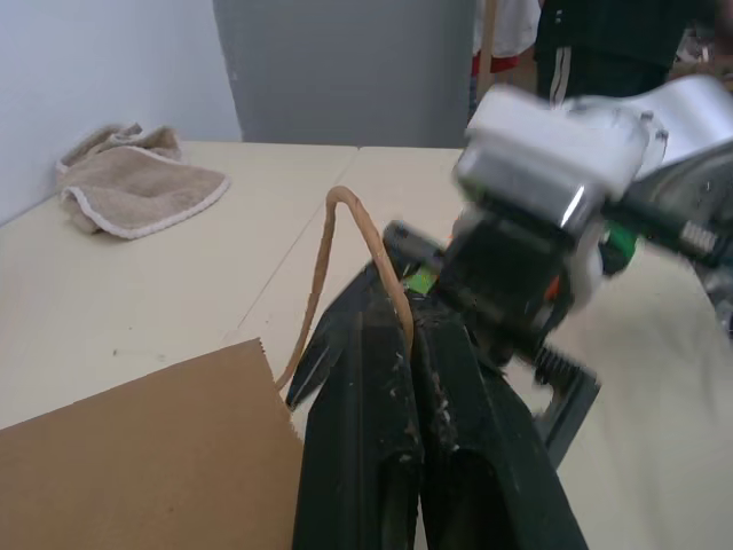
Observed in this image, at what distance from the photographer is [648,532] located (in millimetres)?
246

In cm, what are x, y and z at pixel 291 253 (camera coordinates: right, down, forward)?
(-7.9, -2.7, 49.0)

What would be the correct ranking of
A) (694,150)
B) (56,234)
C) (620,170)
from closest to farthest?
(620,170) → (694,150) → (56,234)

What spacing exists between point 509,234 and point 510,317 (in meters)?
0.03

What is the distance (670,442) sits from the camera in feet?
0.94

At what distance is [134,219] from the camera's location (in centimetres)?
55.8

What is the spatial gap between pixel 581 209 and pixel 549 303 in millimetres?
39

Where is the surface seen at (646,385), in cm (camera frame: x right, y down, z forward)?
(19.9, 7.6, 32.1)

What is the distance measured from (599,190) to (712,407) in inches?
10.61

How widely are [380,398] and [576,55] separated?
108.4 cm

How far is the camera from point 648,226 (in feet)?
0.49

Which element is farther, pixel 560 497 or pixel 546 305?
pixel 546 305

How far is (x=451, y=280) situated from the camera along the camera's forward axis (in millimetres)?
146

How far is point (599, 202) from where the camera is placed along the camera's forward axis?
0.423 feet

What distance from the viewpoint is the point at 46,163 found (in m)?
0.65

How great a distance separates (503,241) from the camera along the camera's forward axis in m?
0.14

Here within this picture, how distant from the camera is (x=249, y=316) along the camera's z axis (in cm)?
41.2

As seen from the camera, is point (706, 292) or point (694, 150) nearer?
point (694, 150)

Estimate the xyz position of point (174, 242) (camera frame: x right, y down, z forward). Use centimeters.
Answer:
(-22.2, -4.3, 53.0)

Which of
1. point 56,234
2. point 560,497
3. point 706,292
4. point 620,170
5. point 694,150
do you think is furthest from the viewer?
point 56,234

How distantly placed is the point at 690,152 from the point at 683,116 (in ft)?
0.07

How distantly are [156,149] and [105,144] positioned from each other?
2.85 inches

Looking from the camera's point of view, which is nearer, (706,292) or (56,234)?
(706,292)
